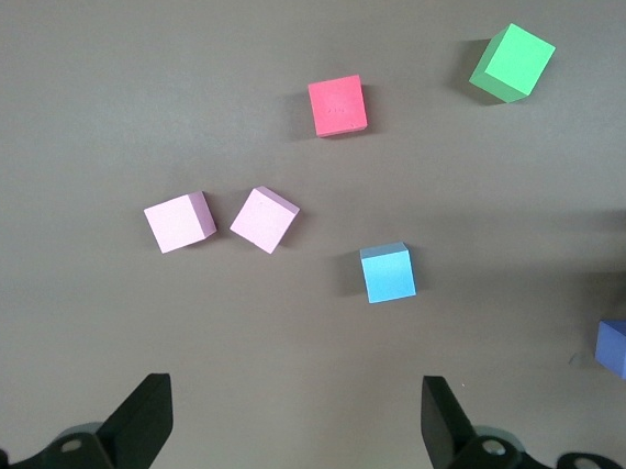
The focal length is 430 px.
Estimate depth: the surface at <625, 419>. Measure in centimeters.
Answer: 61.8 cm
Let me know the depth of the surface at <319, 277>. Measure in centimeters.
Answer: 60.5 cm
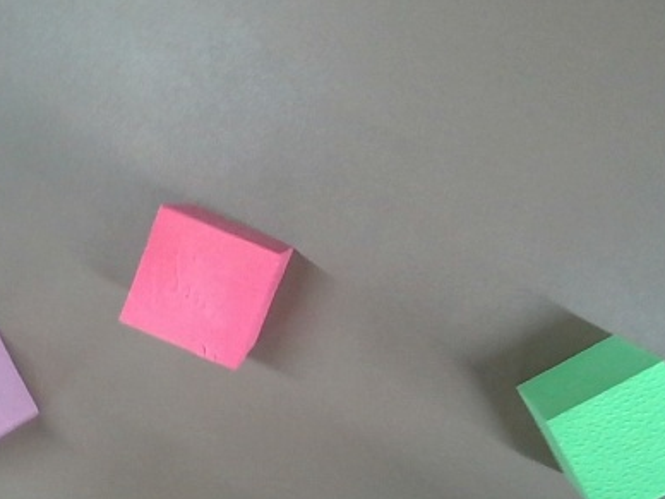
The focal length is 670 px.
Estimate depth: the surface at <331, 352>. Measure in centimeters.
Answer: 37.2 cm
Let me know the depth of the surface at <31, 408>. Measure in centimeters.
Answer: 37.6 cm
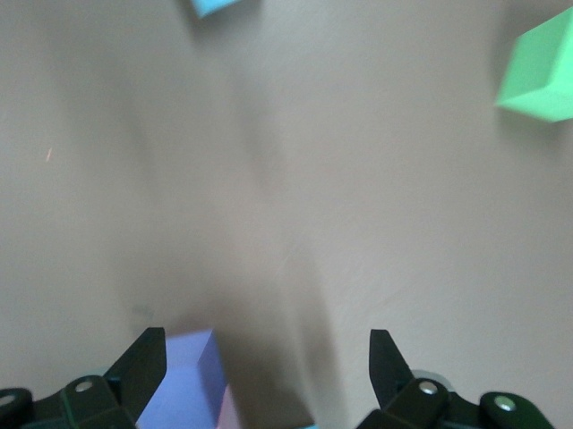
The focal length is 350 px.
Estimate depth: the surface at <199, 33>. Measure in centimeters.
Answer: 29.4 cm
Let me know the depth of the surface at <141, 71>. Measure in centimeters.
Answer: 29.7 cm
